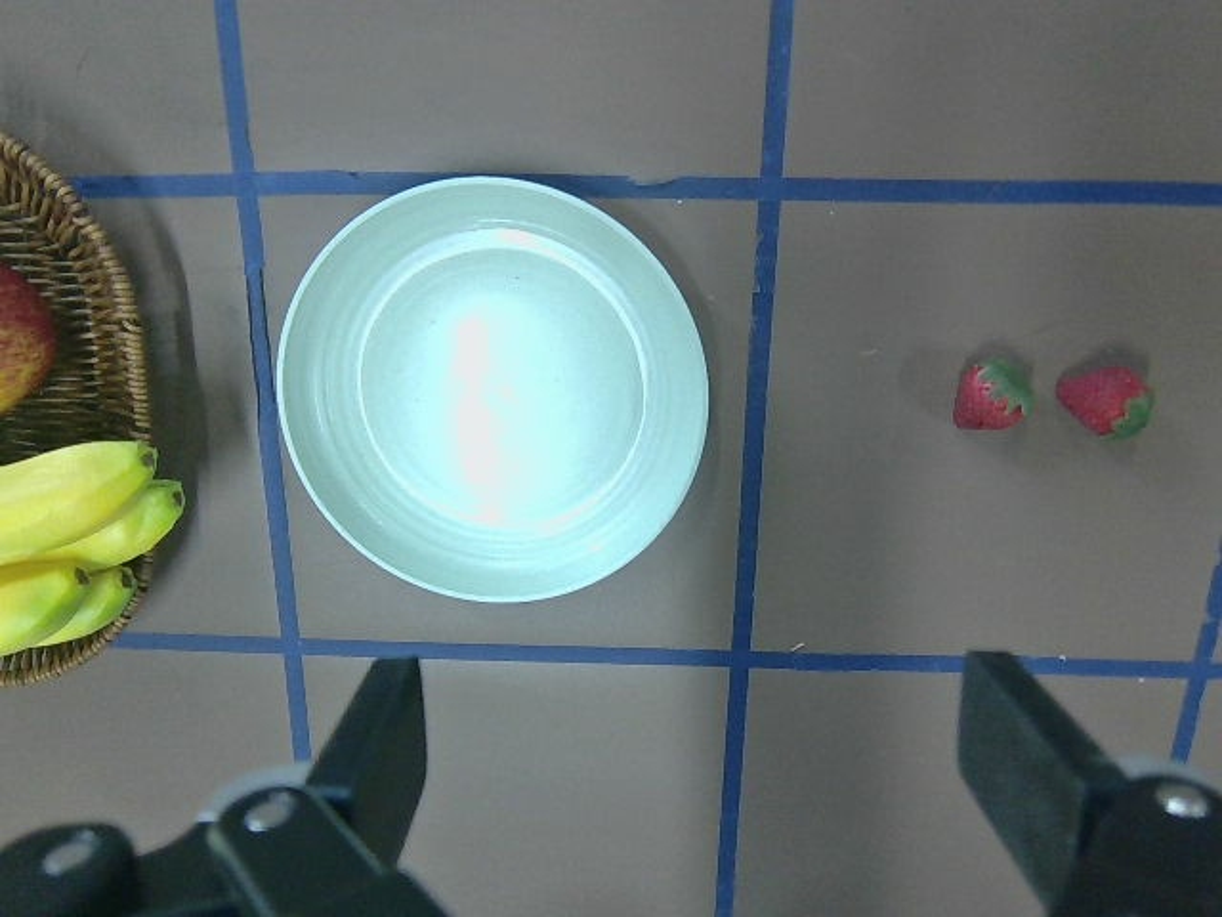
Q: Compare the true physical dimensions of the strawberry near (1110,400) and the pale mint plate near (493,377). Which is smaller?
A: strawberry
Q: Which direction, right or left, would a robot push the strawberry near (1110,400) to get it to the pale mint plate near (493,377)?
A: left
